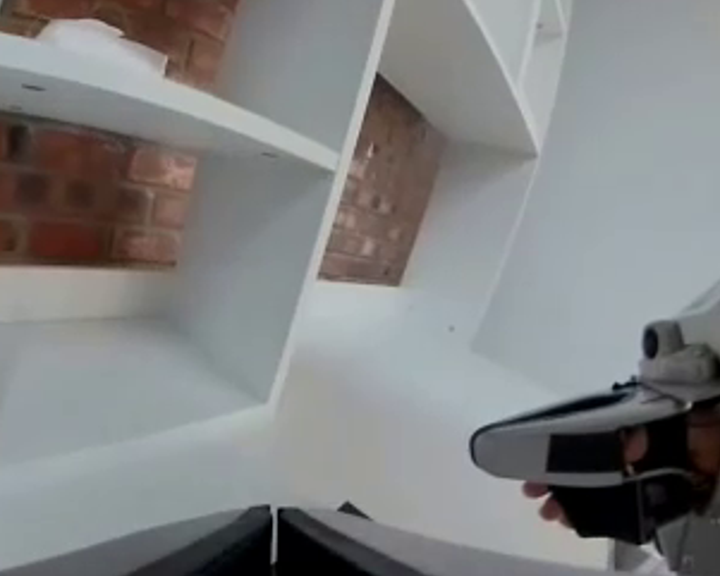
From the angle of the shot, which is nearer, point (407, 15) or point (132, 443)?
point (132, 443)

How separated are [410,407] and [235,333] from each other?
0.263 m

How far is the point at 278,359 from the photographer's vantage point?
12.91 inches

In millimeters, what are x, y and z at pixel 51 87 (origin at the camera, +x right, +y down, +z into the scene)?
(-155, -116, 138)

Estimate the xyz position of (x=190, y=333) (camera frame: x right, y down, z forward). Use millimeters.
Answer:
(-210, 55, 412)

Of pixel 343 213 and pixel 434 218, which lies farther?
pixel 434 218

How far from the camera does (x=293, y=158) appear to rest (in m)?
0.281

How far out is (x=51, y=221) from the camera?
351 mm

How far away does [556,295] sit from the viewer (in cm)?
86.7

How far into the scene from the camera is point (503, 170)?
0.899 meters

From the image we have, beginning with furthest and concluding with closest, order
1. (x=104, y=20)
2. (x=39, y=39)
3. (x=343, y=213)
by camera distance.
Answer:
(x=343, y=213), (x=104, y=20), (x=39, y=39)

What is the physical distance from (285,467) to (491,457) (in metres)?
0.177

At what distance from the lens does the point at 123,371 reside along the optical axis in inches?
11.35

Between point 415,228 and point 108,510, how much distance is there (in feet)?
3.690

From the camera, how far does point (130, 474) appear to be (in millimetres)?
197

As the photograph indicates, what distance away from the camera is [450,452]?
16.13 inches

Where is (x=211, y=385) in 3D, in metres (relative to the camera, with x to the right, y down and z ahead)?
(-0.145, 0.097, 0.326)

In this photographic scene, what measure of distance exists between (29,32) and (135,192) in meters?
0.248

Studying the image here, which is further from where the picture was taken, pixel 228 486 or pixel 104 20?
pixel 104 20

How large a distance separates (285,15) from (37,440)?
0.449m

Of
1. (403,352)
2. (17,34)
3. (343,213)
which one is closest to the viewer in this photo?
(17,34)

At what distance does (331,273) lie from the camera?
900 millimetres

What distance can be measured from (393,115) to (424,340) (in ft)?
1.805
